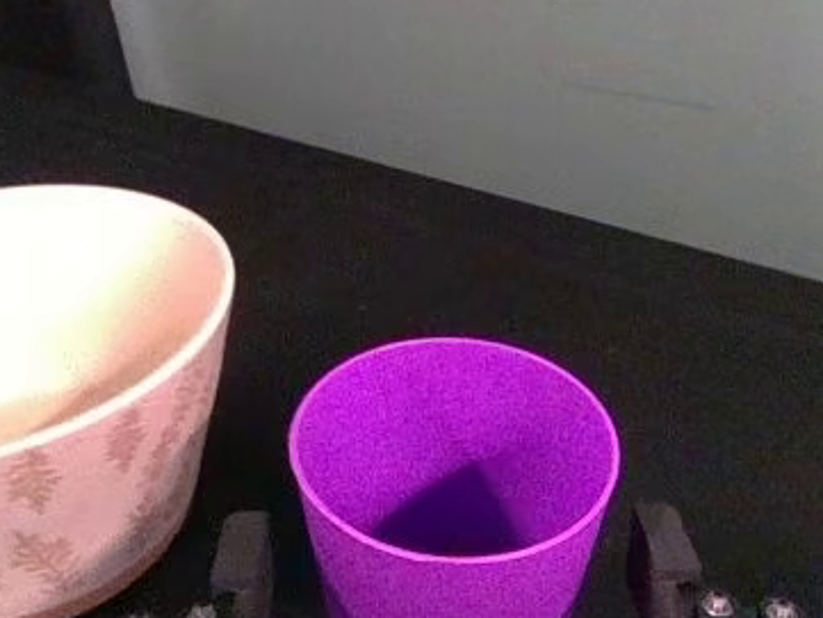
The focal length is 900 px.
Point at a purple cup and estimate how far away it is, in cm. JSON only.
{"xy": [452, 461], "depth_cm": 21.2}
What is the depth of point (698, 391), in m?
0.318
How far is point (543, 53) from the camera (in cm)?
72.8
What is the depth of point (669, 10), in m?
0.659
